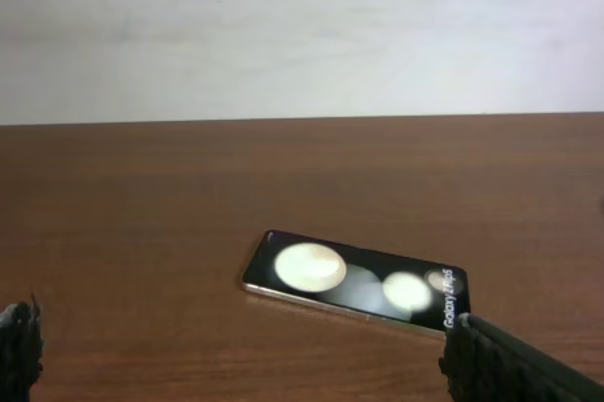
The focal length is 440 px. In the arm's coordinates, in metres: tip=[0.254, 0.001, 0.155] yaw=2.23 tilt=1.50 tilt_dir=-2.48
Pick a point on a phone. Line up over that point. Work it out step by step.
Phone: at (371, 285)
Going straight down, the gripper lands: below the picture
Offset right in the picture ≈ 0.085 m
Offset up in the picture ≈ 0.180 m
Picture right, in the arm's axes = (cos(yaw), sin(yaw)) = (cos(2.23), sin(2.23)) = (-0.612, 0.790)
Picture up, in the arm's axes = (-sin(yaw), cos(yaw)) = (-0.790, -0.612)
Move = offset right * picture right + offset up * picture up = 0.085 * (-0.612, 0.790) + 0.180 * (-0.790, -0.612) = (-0.194, -0.043) m
Target = tip + move = (0.254, 0.001) + (-0.194, -0.043) = (0.060, -0.042) m
Length of the move = sqrt((-0.194)^2 + (-0.043)^2) = 0.199 m
Lined up to begin with (within 0.02 m)? 0.199 >= 0.02, so no
